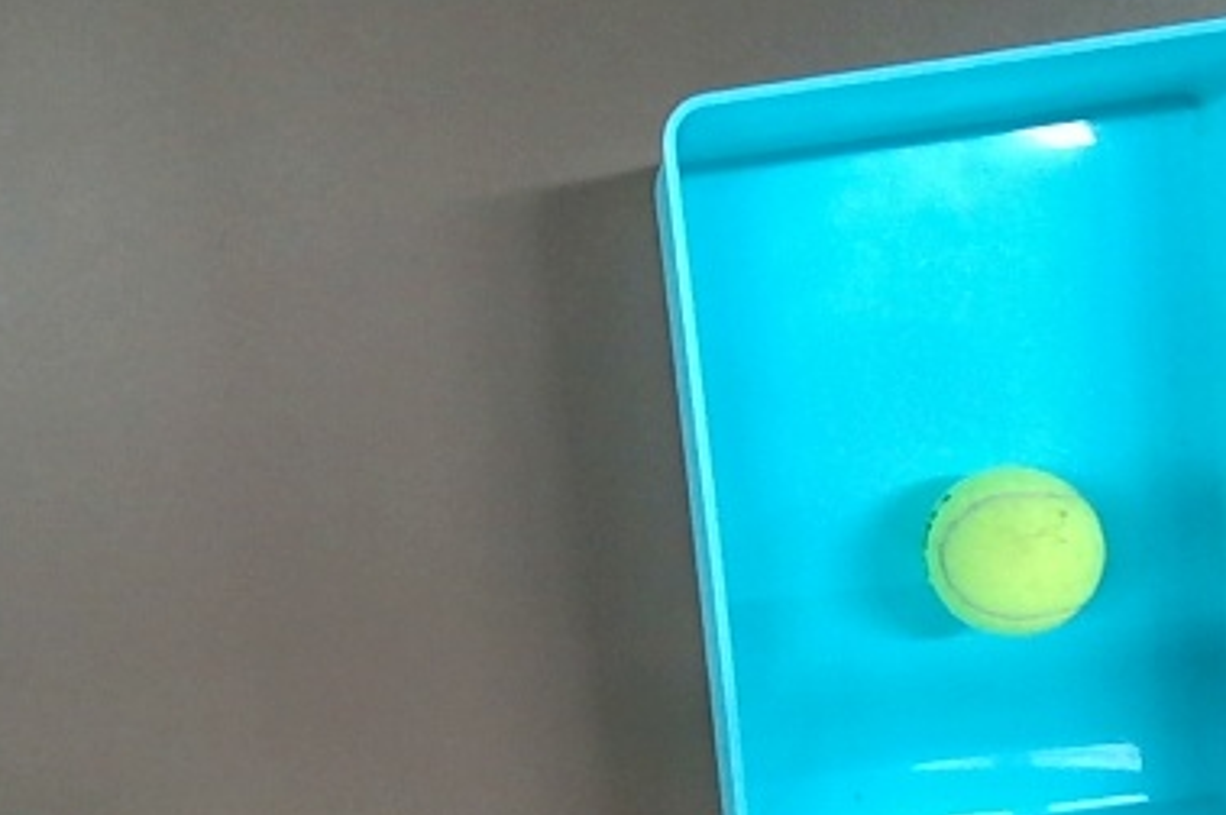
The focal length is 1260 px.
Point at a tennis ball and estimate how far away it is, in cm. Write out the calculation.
Position in the image: (1014, 551)
Endpoints: (1017, 467), (1017, 635)
Size in the image = 635 - 467 = 168 px
Physical size ≈ 6.5 cm
Depth = focal length · physical size / size in the image = 1260 · 6.5 / 168 = 48.8 cm
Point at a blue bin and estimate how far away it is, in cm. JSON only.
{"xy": [706, 496], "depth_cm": 43.5}
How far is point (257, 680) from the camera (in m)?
0.545
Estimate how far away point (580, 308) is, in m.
0.521
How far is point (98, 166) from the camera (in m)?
0.520
